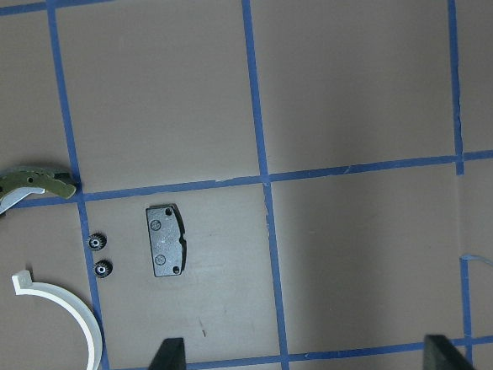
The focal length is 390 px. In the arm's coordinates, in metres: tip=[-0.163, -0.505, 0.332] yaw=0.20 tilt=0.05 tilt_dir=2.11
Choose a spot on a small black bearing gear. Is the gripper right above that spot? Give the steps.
Small black bearing gear: at (102, 267)
Where the gripper would land: (288, 232)
Gap right in the picture ~ -0.241 m
Gap up in the picture ~ -0.041 m
Picture right, in the arm's axes = (cos(yaw), sin(yaw)) = (cos(0.20), sin(0.20)) = (0.980, 0.199)
Picture up, in the arm's axes = (-sin(yaw), cos(yaw)) = (-0.199, 0.980)
Move = gap right * picture right + gap up * picture up = -0.241 * (0.980, 0.199) + (-0.041) * (-0.199, 0.980) = (-0.228, -0.088) m
New position = tip + move = (-0.163, -0.505) + (-0.228, -0.088) = (-0.391, -0.593) m
Distance to move = sqrt((-0.228)**2 + (-0.088)**2) = 0.244 m
Lined up (within 0.02 m)? 0.244 >= 0.02, so no
